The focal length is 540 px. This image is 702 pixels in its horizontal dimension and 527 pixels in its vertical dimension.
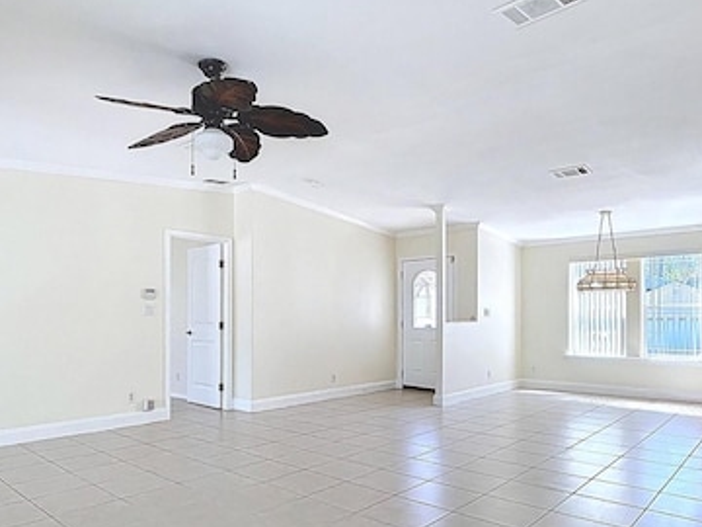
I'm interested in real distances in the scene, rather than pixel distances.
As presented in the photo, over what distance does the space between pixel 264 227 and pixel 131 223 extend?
163 centimetres

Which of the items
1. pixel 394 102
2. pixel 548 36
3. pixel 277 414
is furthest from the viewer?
pixel 277 414

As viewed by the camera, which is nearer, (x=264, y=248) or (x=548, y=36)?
(x=548, y=36)

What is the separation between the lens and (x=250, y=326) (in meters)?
6.58

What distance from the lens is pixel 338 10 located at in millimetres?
2760

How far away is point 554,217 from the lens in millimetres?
7651

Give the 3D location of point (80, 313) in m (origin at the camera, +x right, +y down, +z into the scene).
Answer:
(-2.75, 0.52, 5.33)

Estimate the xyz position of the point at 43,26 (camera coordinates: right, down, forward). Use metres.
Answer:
(-1.57, -1.19, 2.82)

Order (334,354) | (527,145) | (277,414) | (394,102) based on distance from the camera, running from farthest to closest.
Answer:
1. (334,354)
2. (277,414)
3. (527,145)
4. (394,102)

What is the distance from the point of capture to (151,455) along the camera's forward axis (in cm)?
444

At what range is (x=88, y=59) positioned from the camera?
124 inches

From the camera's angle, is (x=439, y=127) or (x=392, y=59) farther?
(x=439, y=127)

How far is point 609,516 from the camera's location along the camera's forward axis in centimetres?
317

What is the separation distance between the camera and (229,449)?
4.67 metres

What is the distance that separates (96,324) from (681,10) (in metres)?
5.30

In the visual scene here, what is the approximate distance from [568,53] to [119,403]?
5.11 metres

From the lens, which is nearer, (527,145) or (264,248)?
(527,145)

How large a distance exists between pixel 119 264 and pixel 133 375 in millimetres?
1211

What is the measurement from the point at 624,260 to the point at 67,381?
7868 millimetres

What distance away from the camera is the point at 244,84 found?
9.57 feet

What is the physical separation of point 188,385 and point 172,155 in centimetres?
354

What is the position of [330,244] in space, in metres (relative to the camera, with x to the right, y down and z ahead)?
(-0.32, -0.22, 7.83)

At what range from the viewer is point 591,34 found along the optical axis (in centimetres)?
301
